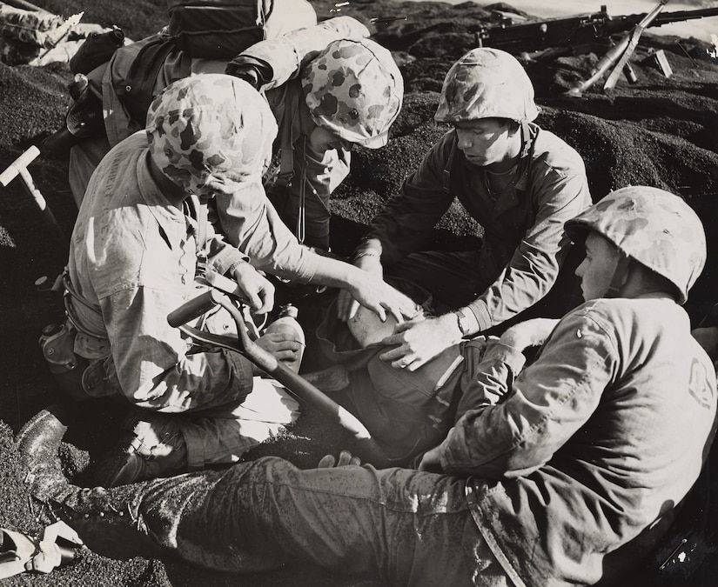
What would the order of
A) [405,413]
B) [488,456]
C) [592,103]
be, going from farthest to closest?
[592,103] → [405,413] → [488,456]

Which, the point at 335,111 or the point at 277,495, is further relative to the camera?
the point at 335,111

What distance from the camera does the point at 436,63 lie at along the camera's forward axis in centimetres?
823

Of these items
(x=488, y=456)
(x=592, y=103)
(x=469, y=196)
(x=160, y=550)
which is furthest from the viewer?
(x=592, y=103)

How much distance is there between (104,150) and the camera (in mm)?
4641

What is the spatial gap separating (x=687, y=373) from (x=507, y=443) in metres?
0.68

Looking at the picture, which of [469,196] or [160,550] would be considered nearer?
[160,550]

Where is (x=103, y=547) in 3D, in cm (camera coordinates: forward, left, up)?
(320, 108, -107)

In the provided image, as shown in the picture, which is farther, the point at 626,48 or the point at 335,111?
the point at 626,48

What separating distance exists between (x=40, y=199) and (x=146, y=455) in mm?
1930

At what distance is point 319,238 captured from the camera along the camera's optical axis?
15.5 feet

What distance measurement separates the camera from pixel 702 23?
930 centimetres

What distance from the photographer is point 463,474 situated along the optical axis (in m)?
2.79

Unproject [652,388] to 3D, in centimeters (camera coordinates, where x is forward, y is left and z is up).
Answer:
(256, -99, -32)

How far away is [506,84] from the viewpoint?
3.85 metres

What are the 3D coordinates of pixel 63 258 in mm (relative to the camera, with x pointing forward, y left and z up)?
(4906, 1902, 224)

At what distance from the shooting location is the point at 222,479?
3.11 m

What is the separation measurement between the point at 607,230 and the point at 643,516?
103 centimetres

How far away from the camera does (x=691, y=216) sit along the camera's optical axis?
287cm

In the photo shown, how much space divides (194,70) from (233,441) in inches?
83.7

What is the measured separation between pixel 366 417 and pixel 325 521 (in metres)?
1.03

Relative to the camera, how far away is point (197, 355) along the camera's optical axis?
3.37 meters

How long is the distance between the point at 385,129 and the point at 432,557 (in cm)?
243
